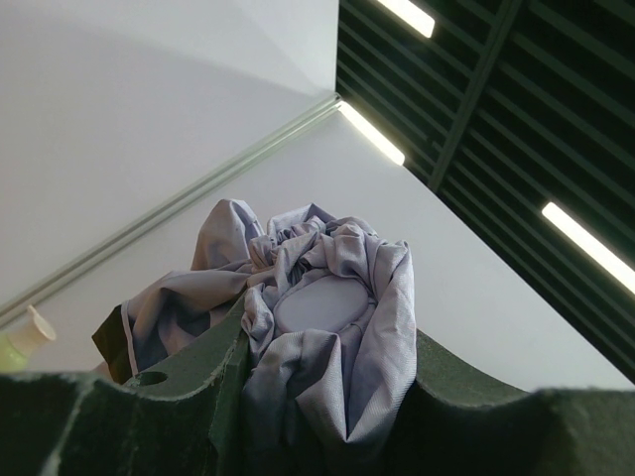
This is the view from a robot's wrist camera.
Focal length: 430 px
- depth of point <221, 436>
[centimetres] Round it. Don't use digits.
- Seven centimetres.
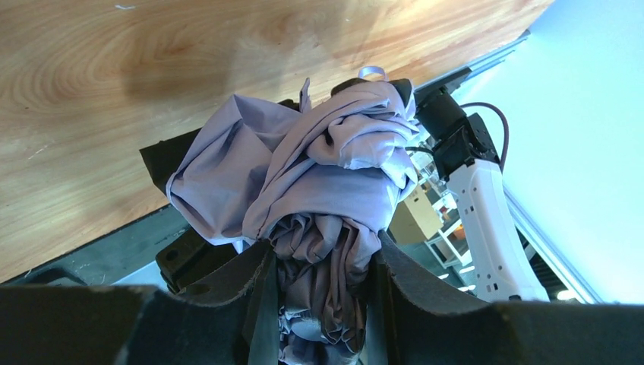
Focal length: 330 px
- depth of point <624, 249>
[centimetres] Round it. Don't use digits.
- Sixty-eight centimetres.
